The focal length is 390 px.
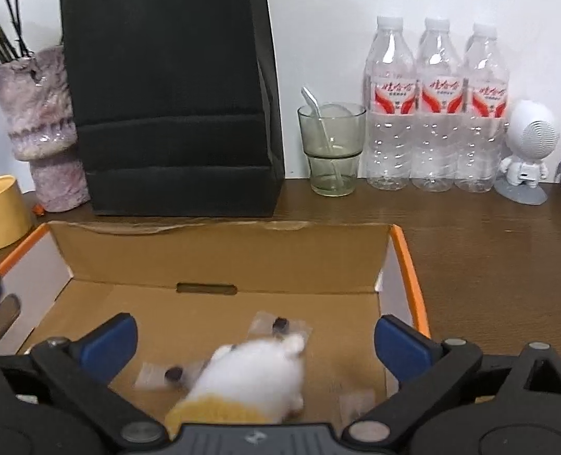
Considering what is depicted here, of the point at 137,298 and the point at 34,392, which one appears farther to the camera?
the point at 137,298

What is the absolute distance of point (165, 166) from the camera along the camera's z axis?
1.489ft

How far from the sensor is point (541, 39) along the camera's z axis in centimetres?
40.4

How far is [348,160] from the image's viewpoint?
1.563ft

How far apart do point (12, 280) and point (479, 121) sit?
1.792 ft

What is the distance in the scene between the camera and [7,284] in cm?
27.8

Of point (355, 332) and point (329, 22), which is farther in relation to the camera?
point (329, 22)

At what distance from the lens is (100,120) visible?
1.427 ft

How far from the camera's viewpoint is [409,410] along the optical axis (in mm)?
63

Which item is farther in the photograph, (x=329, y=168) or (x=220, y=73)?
(x=329, y=168)

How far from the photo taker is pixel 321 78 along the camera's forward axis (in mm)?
491

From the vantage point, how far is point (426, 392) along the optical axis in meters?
0.068

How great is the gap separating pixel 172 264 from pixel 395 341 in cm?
26.1

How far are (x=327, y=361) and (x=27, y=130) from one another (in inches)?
18.54

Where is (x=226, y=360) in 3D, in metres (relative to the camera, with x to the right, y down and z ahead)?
(-0.031, 0.079, 0.220)

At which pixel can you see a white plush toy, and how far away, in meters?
[257, 377], 0.208 meters

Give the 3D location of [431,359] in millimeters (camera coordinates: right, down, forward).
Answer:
(42, 36, 96)

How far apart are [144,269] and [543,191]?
53.3cm
